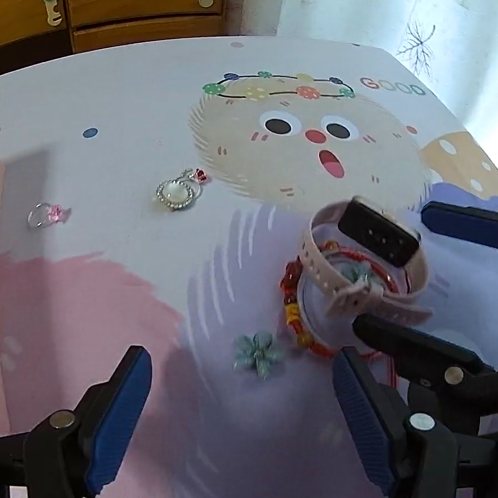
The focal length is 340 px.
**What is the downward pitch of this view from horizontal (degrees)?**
about 57 degrees

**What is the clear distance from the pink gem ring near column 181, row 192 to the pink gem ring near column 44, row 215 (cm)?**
about 5.1cm

